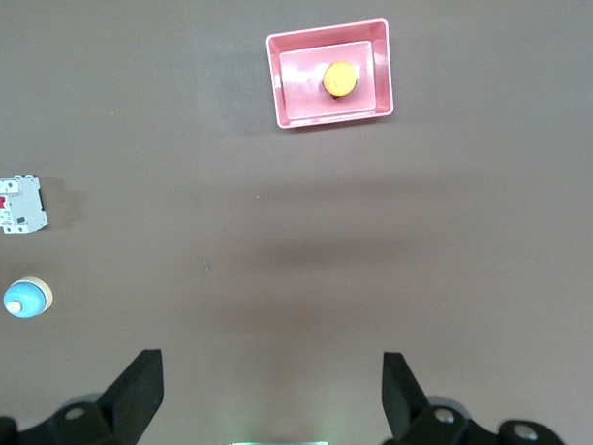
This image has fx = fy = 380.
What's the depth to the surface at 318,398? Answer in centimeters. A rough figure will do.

65 centimeters

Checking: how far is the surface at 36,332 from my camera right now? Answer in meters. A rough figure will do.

0.63 meters

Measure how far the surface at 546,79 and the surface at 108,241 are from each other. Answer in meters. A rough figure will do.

0.68 meters

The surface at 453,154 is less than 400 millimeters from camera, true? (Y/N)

N

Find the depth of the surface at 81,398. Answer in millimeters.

663 millimeters

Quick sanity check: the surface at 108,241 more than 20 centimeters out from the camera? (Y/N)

Y

